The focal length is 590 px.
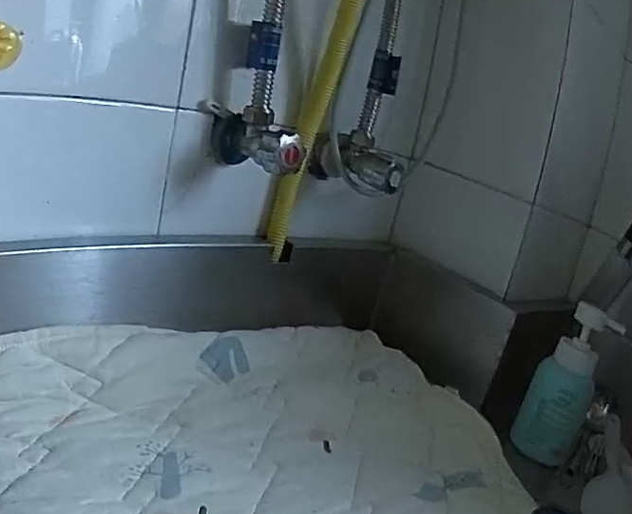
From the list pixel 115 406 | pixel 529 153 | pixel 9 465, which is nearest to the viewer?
pixel 9 465

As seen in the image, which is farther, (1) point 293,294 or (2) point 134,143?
(1) point 293,294

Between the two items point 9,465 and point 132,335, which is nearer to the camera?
point 9,465

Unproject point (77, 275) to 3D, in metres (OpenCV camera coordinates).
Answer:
(-0.169, 0.009, 0.395)

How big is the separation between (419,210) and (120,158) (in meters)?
0.375

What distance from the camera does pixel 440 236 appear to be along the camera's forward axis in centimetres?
67.1

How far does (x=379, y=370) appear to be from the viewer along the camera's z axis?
561mm

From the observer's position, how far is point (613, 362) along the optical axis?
71.8 cm

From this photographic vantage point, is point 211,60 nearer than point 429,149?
Yes

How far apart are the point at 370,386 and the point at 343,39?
0.310m

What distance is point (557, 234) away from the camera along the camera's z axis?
2.202 ft

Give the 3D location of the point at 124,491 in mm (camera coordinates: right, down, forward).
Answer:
(-113, 139, 316)

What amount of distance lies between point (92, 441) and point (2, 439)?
6.2 centimetres

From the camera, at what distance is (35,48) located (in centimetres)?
35.0

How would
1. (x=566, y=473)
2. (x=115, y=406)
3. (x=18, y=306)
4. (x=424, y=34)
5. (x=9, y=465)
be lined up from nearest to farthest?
(x=9, y=465), (x=18, y=306), (x=115, y=406), (x=566, y=473), (x=424, y=34)

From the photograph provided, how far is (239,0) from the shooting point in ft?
1.499

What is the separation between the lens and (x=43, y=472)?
12.10 inches

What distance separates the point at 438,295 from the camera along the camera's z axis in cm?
64.7

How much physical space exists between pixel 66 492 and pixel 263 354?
0.235 m

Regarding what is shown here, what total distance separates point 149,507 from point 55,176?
0.240 m

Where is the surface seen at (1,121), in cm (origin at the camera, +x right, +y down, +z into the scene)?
(-19.9, -10.2, 34.7)

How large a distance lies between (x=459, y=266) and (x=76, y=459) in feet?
1.529

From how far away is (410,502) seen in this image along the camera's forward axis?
0.392 meters
